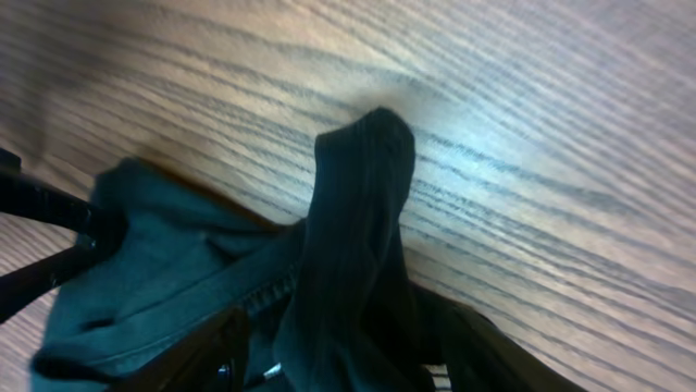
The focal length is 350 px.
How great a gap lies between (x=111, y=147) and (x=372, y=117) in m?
0.128

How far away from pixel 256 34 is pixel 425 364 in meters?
0.165

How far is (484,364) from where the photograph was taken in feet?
0.227

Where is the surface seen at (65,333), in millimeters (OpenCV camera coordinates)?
(-136, 68, 171)

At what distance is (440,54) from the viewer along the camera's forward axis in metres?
0.153

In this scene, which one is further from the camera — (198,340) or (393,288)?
(393,288)

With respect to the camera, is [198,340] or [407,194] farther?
[407,194]

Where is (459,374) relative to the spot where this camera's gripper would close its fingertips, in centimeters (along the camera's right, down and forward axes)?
(2.8, 0.8, -1.1)

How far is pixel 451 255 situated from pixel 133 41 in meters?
0.179

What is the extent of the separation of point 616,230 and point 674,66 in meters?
0.071

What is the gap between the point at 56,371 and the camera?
172mm

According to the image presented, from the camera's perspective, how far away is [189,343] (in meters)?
0.069

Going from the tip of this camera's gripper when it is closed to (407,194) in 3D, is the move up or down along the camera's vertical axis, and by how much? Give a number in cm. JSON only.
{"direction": "up", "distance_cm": 3.5}

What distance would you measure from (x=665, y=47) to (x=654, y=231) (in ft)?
0.250

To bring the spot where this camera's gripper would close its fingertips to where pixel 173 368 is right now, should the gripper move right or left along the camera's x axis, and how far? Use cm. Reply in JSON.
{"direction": "left", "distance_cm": 2.9}

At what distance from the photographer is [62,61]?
0.558ft

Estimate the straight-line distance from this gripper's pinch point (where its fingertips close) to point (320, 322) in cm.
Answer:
5.0

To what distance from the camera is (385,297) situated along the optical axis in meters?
0.151

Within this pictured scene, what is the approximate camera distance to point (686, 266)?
149 mm

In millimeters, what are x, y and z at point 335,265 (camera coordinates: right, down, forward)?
(-4, 29, 145)

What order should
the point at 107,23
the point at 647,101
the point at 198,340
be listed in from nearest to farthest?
1. the point at 198,340
2. the point at 647,101
3. the point at 107,23

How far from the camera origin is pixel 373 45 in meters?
0.155

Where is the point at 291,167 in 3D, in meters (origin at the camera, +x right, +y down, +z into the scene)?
(-0.024, -0.013, 0.163)

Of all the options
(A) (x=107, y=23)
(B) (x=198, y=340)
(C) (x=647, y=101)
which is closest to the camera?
(B) (x=198, y=340)

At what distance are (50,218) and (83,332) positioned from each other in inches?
3.47

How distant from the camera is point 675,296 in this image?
151 mm
